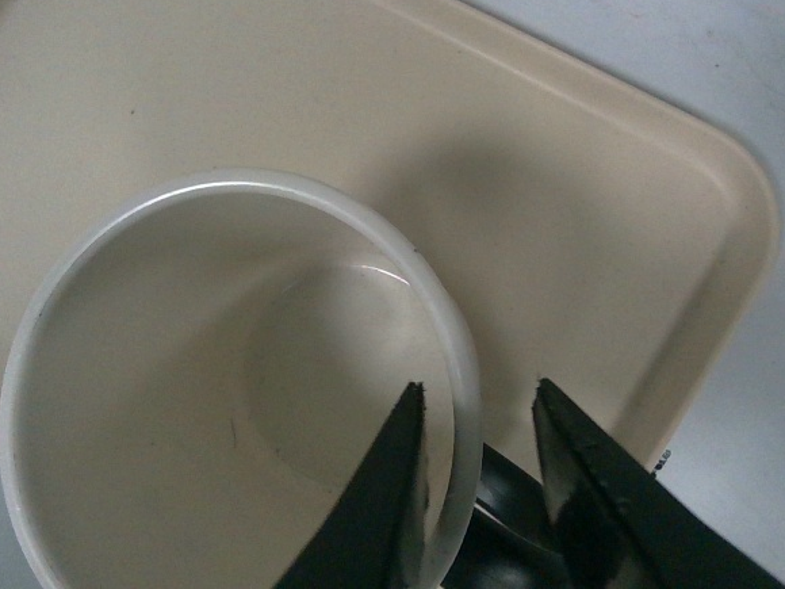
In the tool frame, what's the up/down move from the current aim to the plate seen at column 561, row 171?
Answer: 0.008 m up
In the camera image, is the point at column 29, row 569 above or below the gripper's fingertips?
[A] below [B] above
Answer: A
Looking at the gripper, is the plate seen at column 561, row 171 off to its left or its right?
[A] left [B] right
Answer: B
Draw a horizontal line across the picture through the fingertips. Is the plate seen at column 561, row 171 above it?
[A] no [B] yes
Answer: B
